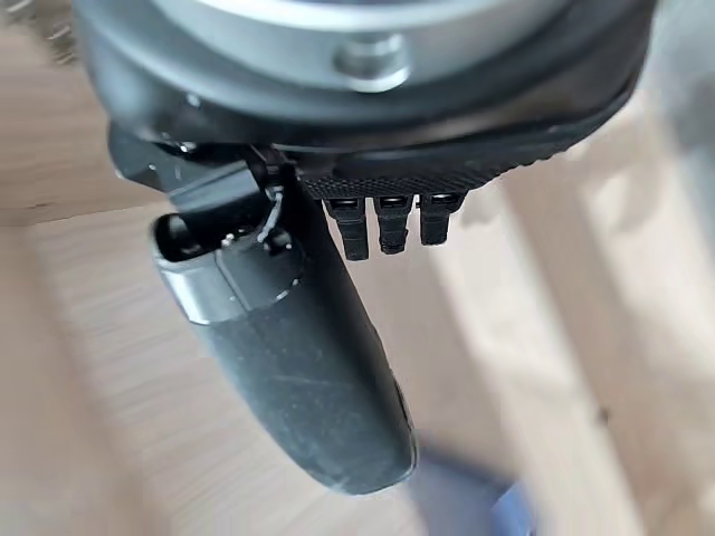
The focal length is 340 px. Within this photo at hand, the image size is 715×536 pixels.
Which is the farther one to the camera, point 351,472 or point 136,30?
point 351,472

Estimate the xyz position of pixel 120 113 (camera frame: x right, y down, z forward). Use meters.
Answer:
(-0.034, -0.024, 0.050)

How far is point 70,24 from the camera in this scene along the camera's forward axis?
0.590 feet

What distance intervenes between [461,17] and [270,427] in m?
0.079

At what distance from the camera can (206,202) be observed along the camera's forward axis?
0.196ft

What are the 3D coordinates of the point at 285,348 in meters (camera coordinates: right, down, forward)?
(-0.013, 0.013, 0.063)

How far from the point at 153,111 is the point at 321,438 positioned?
0.221ft

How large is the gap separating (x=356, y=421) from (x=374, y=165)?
5.3 centimetres

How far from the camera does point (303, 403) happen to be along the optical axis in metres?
0.069

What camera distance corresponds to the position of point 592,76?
5.0 cm

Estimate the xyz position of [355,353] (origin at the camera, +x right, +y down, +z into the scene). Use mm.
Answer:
(0, 15, 69)

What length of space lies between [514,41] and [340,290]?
47 mm

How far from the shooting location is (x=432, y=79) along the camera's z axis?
46mm

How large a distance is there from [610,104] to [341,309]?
5.7 cm

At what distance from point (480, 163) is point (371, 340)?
4.2 centimetres

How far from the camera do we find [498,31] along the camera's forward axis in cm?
4.3

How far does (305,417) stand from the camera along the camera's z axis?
0.233 ft

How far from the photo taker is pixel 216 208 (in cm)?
6.0

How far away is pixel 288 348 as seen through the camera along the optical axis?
0.063 m

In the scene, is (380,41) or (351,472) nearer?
(380,41)

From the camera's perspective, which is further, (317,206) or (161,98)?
(317,206)
